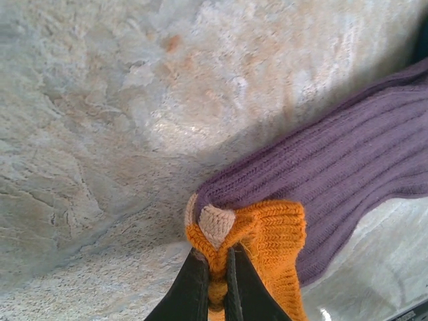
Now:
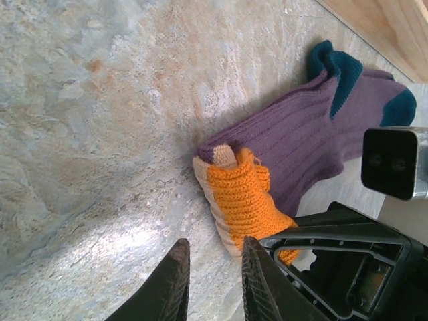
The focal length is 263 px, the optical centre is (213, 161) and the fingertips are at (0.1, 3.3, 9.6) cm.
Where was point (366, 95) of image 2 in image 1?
out of view
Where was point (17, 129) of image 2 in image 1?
[74, 120]
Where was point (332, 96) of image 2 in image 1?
out of view
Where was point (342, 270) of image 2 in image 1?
out of view
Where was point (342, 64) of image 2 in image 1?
out of view
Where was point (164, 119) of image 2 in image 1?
[244, 115]
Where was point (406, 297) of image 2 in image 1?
out of view
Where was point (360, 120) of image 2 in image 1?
out of view
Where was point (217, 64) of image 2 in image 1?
[327, 46]
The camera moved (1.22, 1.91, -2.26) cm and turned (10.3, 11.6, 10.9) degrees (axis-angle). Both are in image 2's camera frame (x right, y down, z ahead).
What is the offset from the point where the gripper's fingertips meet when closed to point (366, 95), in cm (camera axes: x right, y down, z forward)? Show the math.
In image 1: out of view, so can't triangulate
Estimated depth ≈ 24.4 cm
Right of the camera ≈ 14.4 cm
Down from the camera ≈ -6.2 cm
From the fingertips = (right, down, depth) - fingertips = (14.4, -6.2, 24.4) - (0.1, 3.3, 9.6) = (14.3, -9.5, 14.8) cm
Would the fingertips close on that exact spot? no
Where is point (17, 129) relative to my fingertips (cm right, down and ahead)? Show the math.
In image 1: (74, 120)
Lens distortion: small
With the camera's turn undone = (74, 120) rotated by (-10.3, -11.6, -10.9) degrees = (-4, 201)
Disparity in y = 201 - 129 = 72 px
Pixels from centre = 201 - 161 = 40 px
Depth = (focal length × move down - pixels from centre × move ahead) / disparity = (263 × 1.91 - 40 × (-2.26)) / 72 = (502.33 - (-90.4)) / 72 = 592.73 / 72 = 8.2 cm
Right of the camera = (x - centre x) × depth / focal length = (17 - 213) × 8.2 / 263 = -6.1 cm
Down from the camera = (y - centre y) × depth / focal length = (129 - 161) × 8.2 / 263 = -1.0 cm
From the fingertips = (right, down, depth) - fingertips = (-6.1, -1.0, 8.2) - (0.1, 3.3, 9.6) = (-6.2, -4.3, -1.4) cm
Would the fingertips close on that exact spot? no
